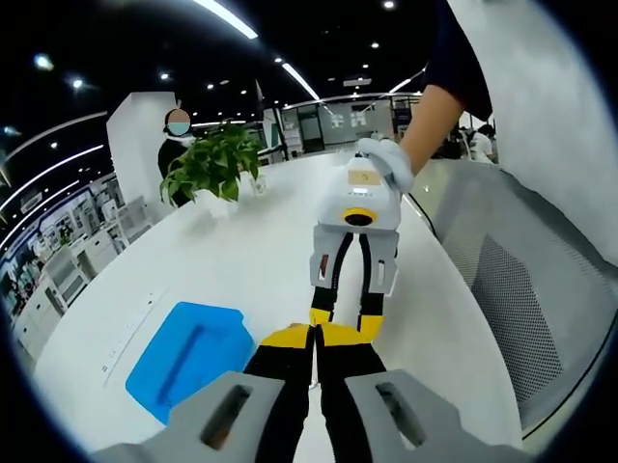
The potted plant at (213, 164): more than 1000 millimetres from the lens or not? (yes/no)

no

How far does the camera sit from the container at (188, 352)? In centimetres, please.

around 21.2 centimetres

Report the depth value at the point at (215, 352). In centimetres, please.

around 21.4 centimetres

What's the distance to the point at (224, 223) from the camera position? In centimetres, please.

around 64.2 centimetres

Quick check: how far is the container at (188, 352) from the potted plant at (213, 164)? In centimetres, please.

around 52.8 centimetres

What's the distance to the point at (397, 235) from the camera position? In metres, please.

around 0.193 metres

